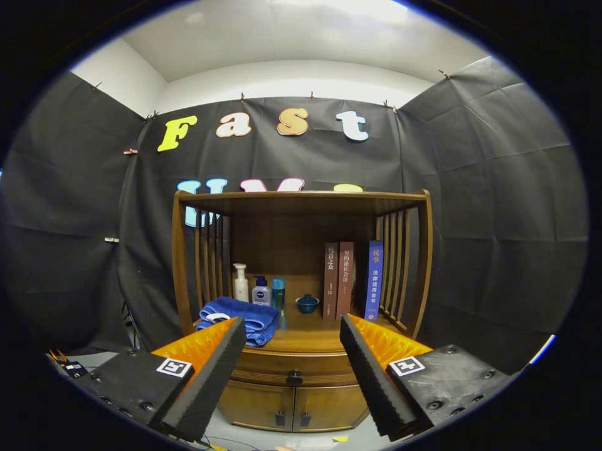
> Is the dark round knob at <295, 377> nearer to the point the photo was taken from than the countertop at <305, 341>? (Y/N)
Y
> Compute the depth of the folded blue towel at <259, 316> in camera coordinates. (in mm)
around 443 mm
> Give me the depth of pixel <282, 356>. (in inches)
around 13.4 in
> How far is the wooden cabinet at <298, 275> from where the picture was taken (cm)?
around 71.8 cm
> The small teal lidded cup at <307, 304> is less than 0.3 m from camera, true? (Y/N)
N
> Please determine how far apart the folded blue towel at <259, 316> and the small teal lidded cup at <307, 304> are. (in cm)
around 19.2 cm
